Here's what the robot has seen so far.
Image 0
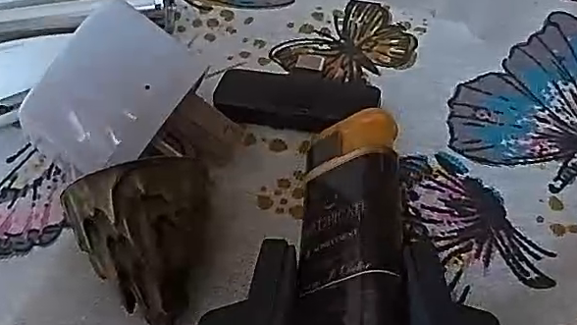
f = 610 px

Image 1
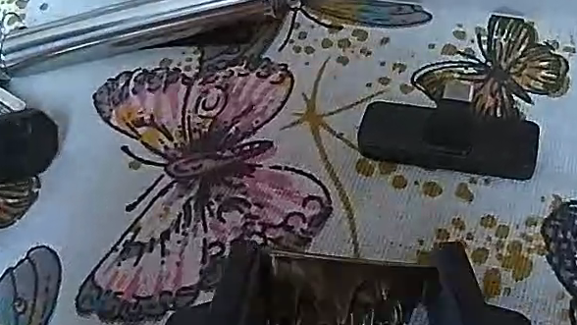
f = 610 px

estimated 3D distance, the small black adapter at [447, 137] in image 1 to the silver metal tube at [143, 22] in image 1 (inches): 3.9
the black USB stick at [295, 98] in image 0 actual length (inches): 1.7
